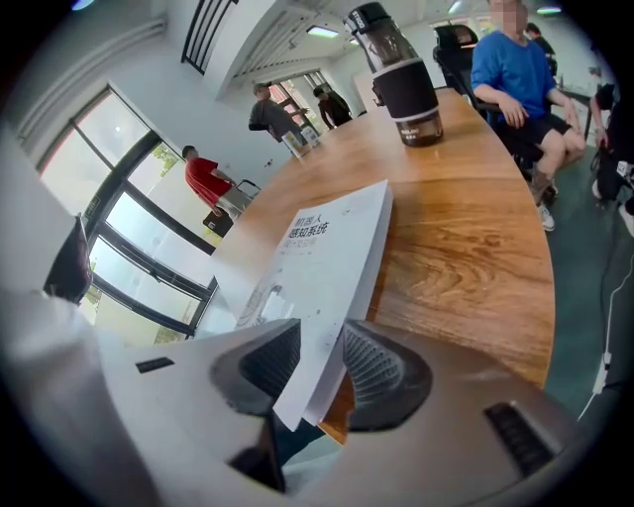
The book at x=327, y=248 lies at a distance from pixel x=314, y=342 of about 4.2 inches.
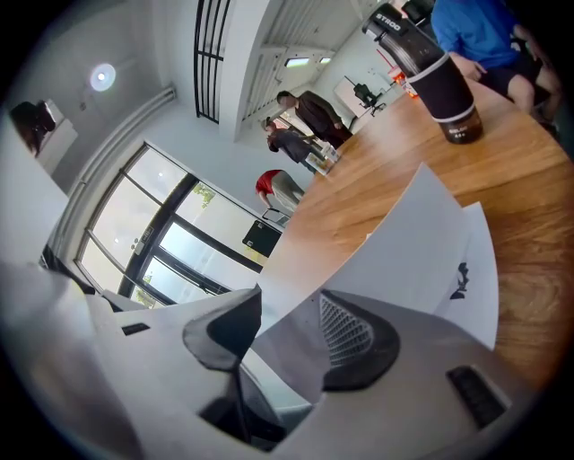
Pixel x=195, y=241 lies at a distance from pixel x=240, y=280 of about 50.1 inches.
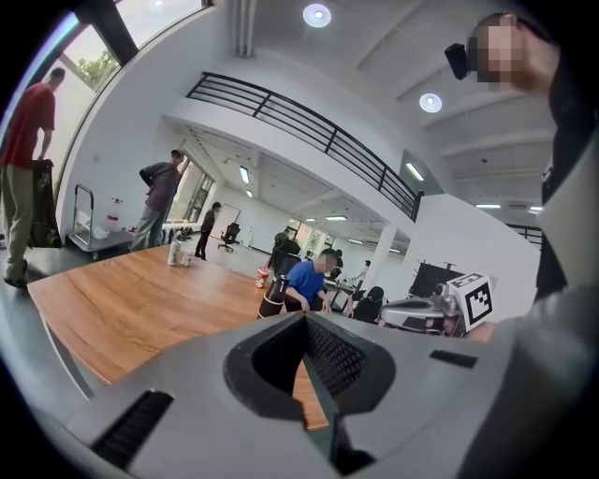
Pixel x=331, y=237 lies at a distance from pixel x=259, y=297 of about 209.4 inches.
